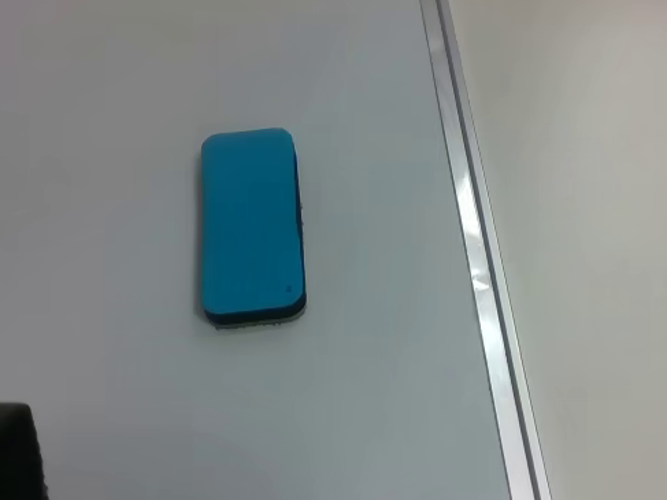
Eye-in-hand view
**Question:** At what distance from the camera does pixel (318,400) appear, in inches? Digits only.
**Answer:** 15.4

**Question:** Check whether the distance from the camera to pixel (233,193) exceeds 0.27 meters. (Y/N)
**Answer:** Y

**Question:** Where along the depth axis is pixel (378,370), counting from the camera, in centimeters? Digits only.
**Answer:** 39.8

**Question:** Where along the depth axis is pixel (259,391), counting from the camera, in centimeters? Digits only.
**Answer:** 39.6

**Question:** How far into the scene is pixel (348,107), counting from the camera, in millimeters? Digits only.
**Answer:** 501

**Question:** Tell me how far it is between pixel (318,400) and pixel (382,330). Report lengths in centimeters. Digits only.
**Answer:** 4.8

